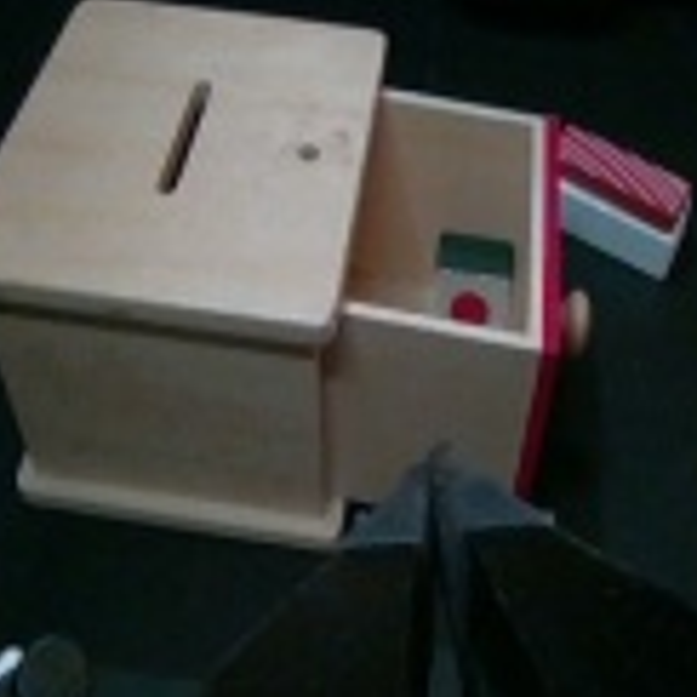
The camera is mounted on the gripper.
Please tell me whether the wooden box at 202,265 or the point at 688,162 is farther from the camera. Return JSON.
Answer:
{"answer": "point at 688,162"}
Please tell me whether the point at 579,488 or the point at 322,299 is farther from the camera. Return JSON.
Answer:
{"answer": "point at 579,488"}
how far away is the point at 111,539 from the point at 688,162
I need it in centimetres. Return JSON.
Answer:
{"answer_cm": 41.9}
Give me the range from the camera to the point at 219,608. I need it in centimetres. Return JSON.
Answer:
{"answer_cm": 43.2}
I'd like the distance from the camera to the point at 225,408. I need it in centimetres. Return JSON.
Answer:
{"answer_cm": 40.6}
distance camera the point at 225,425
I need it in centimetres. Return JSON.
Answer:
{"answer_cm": 41.4}
